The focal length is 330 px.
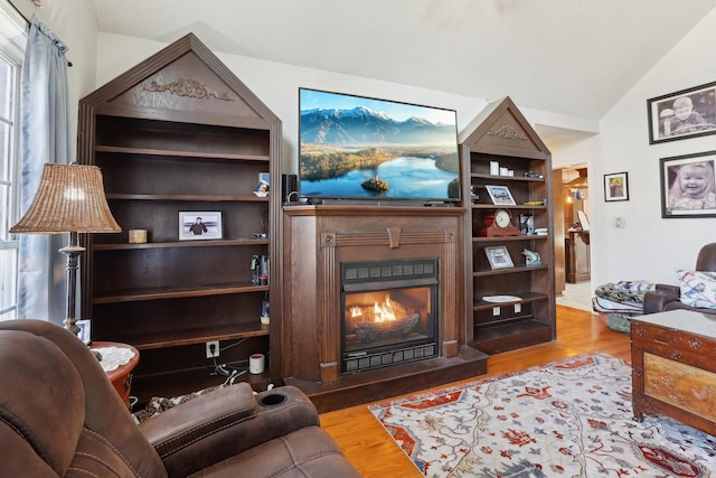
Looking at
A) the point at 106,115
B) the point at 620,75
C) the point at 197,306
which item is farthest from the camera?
the point at 620,75

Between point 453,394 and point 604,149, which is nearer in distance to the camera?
point 453,394

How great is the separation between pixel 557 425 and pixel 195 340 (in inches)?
93.9

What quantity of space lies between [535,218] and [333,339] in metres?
2.84

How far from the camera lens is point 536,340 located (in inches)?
134

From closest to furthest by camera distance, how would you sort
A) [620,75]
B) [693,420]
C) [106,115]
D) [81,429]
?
[81,429]
[693,420]
[106,115]
[620,75]

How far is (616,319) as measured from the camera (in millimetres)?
3725

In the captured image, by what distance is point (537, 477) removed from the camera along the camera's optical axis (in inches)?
62.7

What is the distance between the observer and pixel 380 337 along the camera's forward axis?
8.68 feet

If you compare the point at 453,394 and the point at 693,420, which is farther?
the point at 453,394

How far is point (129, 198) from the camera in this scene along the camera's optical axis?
7.09ft

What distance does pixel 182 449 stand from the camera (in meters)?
1.05

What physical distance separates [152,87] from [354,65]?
166cm

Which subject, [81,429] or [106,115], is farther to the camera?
[106,115]

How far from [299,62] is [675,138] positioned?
432 centimetres

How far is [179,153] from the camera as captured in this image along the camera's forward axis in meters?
2.22

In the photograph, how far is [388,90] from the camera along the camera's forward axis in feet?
10.6

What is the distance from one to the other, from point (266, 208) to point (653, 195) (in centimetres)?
459

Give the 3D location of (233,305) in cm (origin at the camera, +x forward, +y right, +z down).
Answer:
(261, -100, 53)

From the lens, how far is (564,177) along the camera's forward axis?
630 centimetres

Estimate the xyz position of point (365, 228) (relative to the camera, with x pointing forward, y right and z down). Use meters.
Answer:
(2.49, 0.06, -0.08)

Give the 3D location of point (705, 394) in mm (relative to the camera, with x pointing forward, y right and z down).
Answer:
(1708, 1820, 815)

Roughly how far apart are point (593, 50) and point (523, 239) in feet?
6.93
